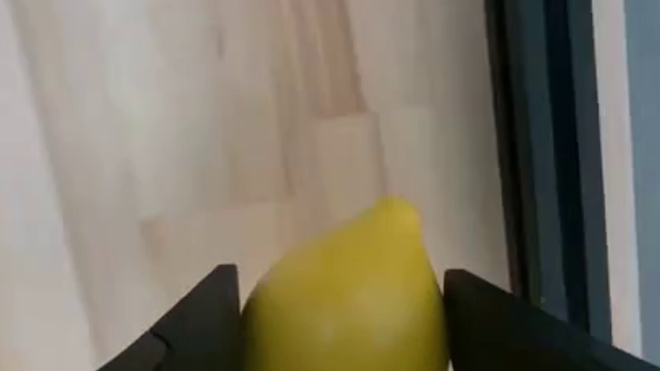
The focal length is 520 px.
The surface at (33, 81) and the yellow lemon near (344, 345) sit about 5 inches from each other.
From the camera's viewpoint, the farther of the surface at (34, 183) and the yellow lemon near (344, 345) is the surface at (34, 183).
When the surface at (492, 79) and the surface at (510, 342) are compared by camera distance, the farther is the surface at (492, 79).
Between the surface at (257, 102) and the surface at (510, 342), the distance is 4 inches.
Measured from the camera, the surface at (257, 102) is 6 inches away.
